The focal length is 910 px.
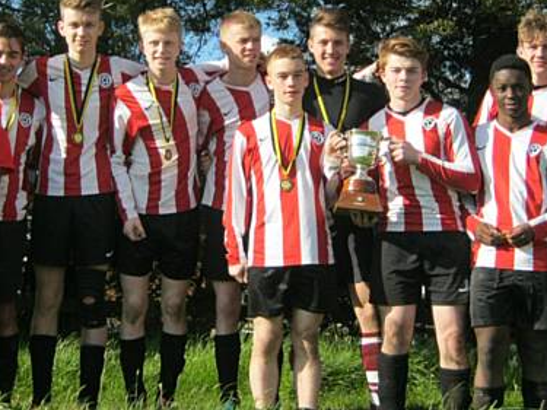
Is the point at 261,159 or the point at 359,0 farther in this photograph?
the point at 359,0

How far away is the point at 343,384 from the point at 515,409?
6.38ft

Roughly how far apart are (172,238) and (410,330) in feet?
4.65

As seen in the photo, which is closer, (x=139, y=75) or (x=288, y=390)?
(x=139, y=75)

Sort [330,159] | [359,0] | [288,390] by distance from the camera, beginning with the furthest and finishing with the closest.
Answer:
[359,0] → [288,390] → [330,159]

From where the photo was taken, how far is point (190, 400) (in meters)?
5.71

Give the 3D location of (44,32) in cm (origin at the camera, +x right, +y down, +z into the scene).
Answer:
(-214, -161, 836)

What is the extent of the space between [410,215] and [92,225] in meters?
1.75

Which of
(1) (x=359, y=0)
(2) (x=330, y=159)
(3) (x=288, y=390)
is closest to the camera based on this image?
(2) (x=330, y=159)

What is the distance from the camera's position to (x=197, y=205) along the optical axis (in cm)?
531

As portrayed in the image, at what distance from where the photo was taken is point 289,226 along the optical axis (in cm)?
461

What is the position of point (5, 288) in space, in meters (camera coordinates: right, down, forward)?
(-1.47, 0.46, 4.92)

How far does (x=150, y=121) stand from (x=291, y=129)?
2.88 ft

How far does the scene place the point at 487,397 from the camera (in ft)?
15.1

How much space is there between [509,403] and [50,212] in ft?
10.9

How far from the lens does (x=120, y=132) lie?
203 inches

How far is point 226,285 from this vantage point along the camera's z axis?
5210 mm

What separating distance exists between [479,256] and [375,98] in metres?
1.18

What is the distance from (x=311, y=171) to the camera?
471cm

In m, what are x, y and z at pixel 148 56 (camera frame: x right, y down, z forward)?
(-0.73, -0.87, 5.25)

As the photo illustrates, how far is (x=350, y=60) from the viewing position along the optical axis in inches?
389

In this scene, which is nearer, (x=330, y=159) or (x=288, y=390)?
(x=330, y=159)

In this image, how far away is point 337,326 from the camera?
30.1 ft
